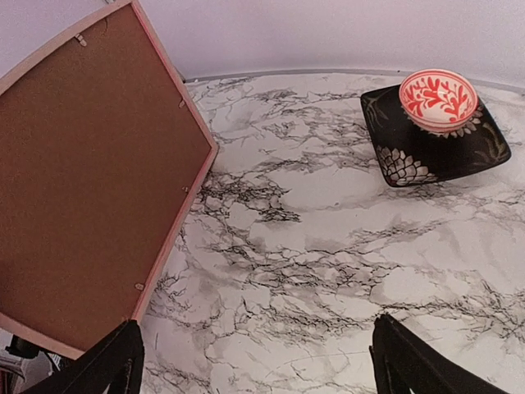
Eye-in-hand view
Prompt: If the camera wanted to lean toward the red-and-white patterned bowl seen at (438,98), which way would it lean, right or left?
Response: Right.

Prompt: Does a leftward nudge carry the dark patterned plate seen at (414,156) toward the centre or away from the centre of the image?
Response: Toward the centre.

Prompt: Sweeping sideways from the photo's centre, which direction gets you to the dark patterned plate seen at (414,156) before you hit the edge, left or right?
Response: Right.

